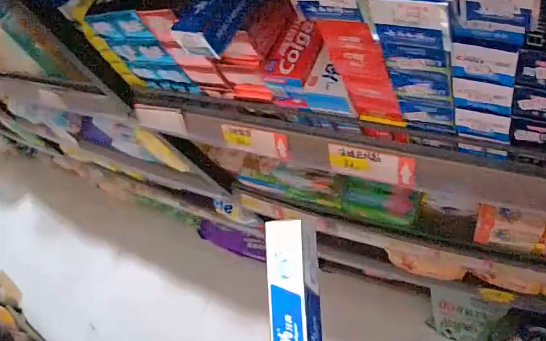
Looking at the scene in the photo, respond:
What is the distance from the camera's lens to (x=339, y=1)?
20.6 cm

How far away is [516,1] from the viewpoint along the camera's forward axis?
6.76 inches

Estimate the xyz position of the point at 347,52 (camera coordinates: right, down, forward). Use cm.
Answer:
(5.6, -9.0, 30.0)

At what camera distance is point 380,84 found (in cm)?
32.2

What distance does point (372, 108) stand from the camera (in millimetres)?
369

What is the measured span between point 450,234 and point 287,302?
1.302 ft

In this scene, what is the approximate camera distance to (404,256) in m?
0.840

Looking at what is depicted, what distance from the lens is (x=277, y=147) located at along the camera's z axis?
0.476 metres

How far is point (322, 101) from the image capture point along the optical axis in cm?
39.7

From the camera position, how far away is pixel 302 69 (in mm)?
389

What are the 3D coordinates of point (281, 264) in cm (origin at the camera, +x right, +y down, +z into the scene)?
(0.7, 8.8, 37.4)

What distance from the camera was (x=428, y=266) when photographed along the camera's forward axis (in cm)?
84.2

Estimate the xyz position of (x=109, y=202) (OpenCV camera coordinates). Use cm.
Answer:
(-75.4, 15.8, 178.4)
